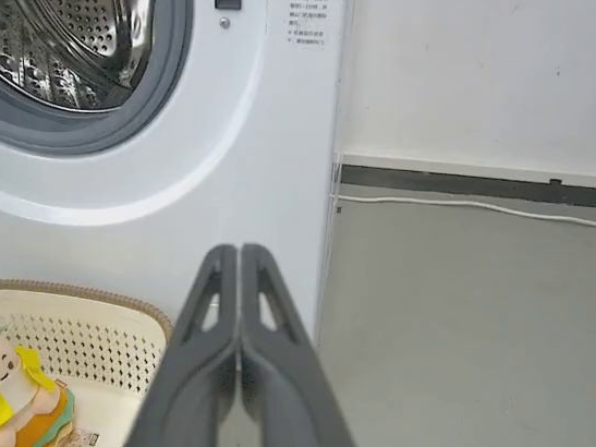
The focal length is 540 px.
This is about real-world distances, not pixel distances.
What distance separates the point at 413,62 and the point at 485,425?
604 mm

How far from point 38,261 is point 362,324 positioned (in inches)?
18.31

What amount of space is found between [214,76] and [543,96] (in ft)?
2.269

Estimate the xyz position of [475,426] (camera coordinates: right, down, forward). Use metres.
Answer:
(0.221, 0.252, 0.681)

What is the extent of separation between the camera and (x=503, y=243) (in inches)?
38.84

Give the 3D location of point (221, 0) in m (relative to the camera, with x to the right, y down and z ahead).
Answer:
(-0.064, -0.187, 0.464)

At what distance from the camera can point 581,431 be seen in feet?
2.243

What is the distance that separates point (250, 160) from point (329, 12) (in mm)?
146

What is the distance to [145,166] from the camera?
55.3 centimetres

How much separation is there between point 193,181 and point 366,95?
559 mm

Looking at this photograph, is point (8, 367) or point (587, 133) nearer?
point (8, 367)

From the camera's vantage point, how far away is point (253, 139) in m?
0.503

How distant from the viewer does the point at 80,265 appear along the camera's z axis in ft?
2.018

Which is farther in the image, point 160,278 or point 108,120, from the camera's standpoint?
point 160,278

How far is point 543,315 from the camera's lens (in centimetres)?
84.9

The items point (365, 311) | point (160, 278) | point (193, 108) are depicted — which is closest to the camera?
point (193, 108)

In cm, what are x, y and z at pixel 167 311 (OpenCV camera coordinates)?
(-15.6, 10.3, 63.1)

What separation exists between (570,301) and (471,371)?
23.5 centimetres

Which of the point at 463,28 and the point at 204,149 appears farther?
the point at 463,28

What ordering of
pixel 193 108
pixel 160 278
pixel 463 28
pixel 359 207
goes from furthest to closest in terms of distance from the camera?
pixel 359 207 > pixel 463 28 > pixel 160 278 > pixel 193 108

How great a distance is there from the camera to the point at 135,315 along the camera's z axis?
0.602 m

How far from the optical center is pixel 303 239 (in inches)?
21.86

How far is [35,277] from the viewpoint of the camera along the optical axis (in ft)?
2.097
